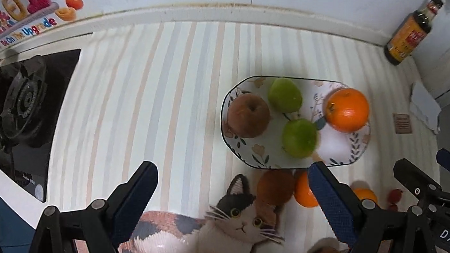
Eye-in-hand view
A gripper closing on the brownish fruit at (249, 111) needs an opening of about 6.0 centimeters.
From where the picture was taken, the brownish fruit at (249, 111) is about 26.2 centimeters away.
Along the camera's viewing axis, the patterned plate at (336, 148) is 30.3 centimeters out.
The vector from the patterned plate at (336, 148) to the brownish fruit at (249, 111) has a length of 17.8 centimeters.
